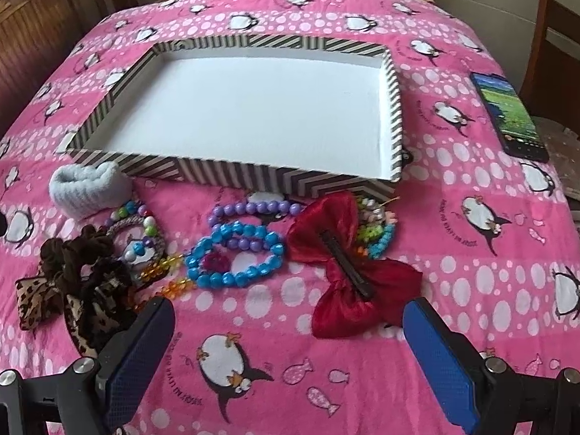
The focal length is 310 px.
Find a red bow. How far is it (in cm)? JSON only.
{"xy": [368, 292], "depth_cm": 19.2}
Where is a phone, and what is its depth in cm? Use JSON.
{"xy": [515, 126], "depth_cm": 29.4}
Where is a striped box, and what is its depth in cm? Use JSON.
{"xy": [296, 182], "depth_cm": 24.0}
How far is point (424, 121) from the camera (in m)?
0.302
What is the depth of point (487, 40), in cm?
69.2
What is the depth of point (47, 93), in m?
0.406
